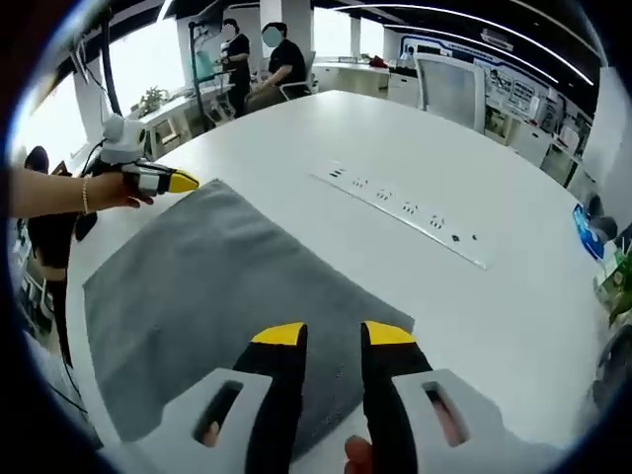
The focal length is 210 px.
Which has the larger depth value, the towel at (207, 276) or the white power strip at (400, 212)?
Looks like the white power strip.
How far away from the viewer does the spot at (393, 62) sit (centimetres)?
The spot at (393, 62) sits about 381.4 cm away.
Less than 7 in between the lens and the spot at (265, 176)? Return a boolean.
False
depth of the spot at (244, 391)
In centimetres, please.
The spot at (244, 391) sits about 5.0 cm away.
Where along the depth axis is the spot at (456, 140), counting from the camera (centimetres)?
45.1 cm or so.
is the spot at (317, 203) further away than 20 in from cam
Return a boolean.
False
